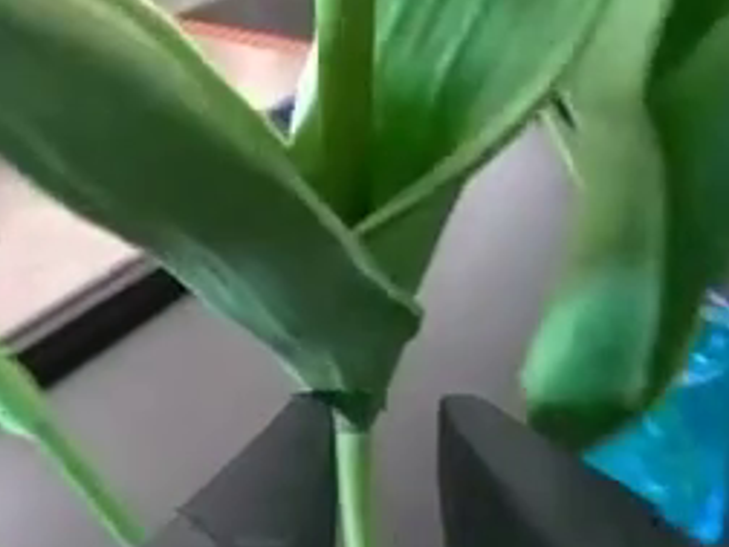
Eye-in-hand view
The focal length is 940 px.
hey which is further back, the spot at (27,227) or the spot at (542,473)
Answer in a sentence.
Answer:
The spot at (27,227) is more distant.
Looking at this photo, what's the depth of the spot at (432,418)? Tell me briefly.
Answer:
Somewhere near 40.3 cm.
I want to know how far the spot at (253,369) is from the camera. Tell me briefly.
Answer:
Maybe 43.9 cm.
Is the spot at (452,287) less than 30 cm from the camera?
Answer:
No
Report the point-to-point distance between the spot at (409,418) and the spot at (452,287). Tell me briefly.
Answer:
Around 10.1 cm.
What distance is there between the spot at (253,369) and the spot at (678,455)? Tell me briefly.
Answer:
Around 20.8 cm, point to point.
Tell me if the spot at (678,455) is beyond 10 cm from the camera.
Answer:
Yes
